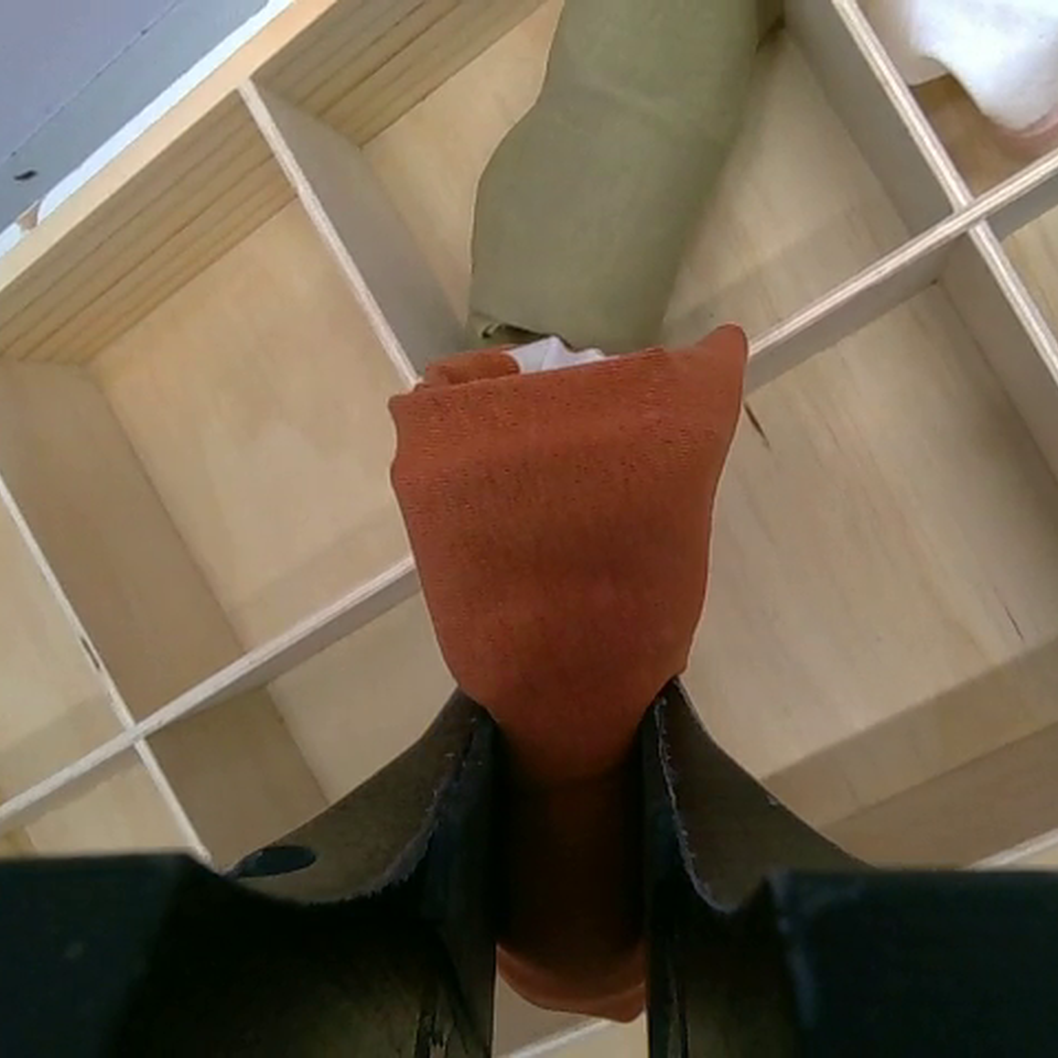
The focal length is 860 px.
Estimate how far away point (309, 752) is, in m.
0.25
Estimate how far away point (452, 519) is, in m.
0.12
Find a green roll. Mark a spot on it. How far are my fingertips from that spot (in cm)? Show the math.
Where the fingertips would meet: at (586, 678), depth ≈ 14.8 cm
Green roll: at (598, 188), depth ≈ 16.9 cm
Ahead = object depth − fingertip depth = 16.9 − 14.8 = 2.1 cm
Right of the fingertips ≈ 0.1 cm
Down from the fingertips ≈ -9.3 cm
Distance = √(ahead² + right² + down²) = √(2.1² + 0.1² + (-9.3)²) = 9.5 cm
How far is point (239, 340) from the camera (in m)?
0.24
